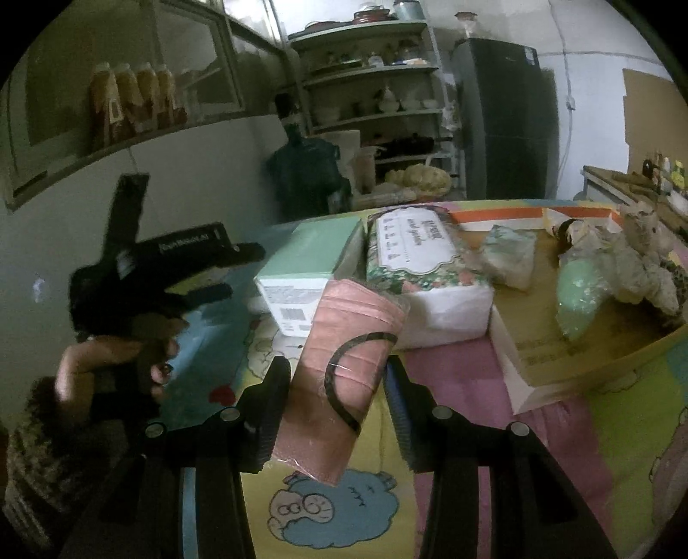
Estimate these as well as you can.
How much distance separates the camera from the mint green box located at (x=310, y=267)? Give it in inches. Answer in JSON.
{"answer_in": 7.2}
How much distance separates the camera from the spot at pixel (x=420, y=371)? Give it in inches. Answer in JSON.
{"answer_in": 6.8}
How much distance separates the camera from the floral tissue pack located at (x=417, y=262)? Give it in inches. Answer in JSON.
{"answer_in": 6.8}
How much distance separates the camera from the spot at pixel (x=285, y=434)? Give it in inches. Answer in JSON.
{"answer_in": 3.9}
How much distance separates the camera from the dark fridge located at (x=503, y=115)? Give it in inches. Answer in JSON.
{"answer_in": 48.4}
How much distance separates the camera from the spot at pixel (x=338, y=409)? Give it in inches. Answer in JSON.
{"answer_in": 3.9}
